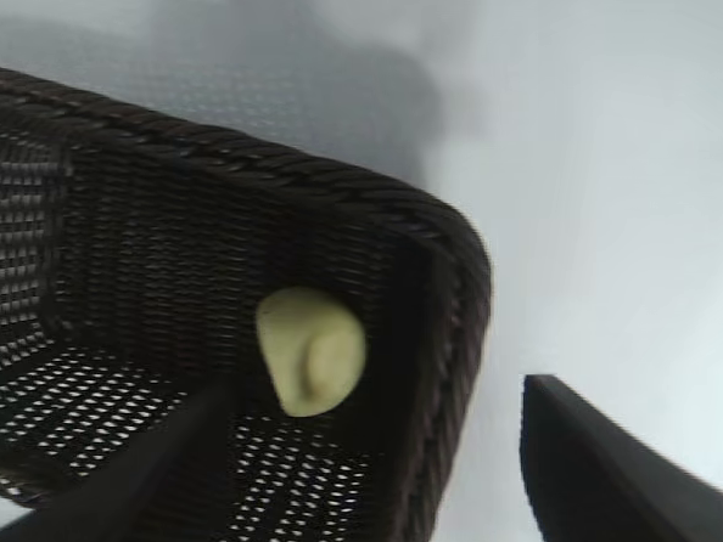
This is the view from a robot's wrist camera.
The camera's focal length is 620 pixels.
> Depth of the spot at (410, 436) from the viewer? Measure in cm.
22.7
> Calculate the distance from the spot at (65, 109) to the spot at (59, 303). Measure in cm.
14.9
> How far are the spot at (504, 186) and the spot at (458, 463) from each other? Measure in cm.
13.7
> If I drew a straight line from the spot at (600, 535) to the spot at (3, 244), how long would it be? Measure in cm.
33.3
